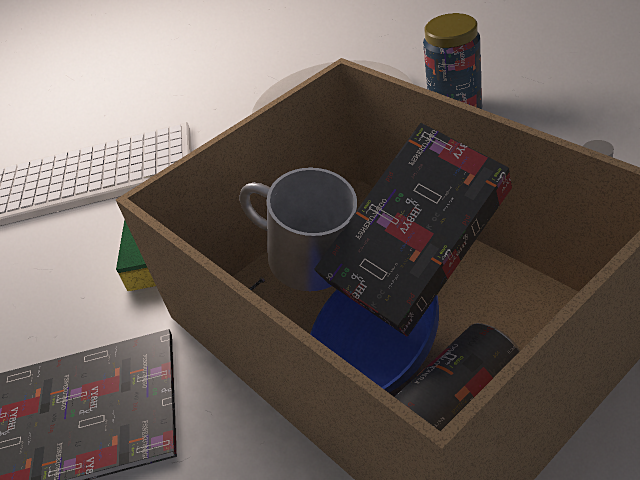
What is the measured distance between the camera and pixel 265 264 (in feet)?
2.71

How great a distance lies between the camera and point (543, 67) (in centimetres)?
103.3

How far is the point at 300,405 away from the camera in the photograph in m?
0.61

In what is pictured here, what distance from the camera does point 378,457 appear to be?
0.53 metres

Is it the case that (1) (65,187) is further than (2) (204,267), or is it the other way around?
(1) (65,187)

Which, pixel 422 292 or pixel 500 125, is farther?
pixel 500 125

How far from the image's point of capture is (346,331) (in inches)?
28.37

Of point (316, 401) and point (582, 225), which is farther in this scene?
point (582, 225)

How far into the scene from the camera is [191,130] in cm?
107.5

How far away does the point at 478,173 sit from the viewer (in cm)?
61.7

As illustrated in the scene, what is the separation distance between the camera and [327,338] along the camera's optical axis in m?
0.72

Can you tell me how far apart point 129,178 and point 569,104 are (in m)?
0.60

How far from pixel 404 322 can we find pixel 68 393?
1.175 feet

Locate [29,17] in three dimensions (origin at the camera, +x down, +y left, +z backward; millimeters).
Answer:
(-468, 611, -1520)

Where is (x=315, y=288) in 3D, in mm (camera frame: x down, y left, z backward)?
(46, 4, -691)

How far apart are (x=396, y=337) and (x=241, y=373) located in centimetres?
15.4

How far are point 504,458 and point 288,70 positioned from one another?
791 millimetres
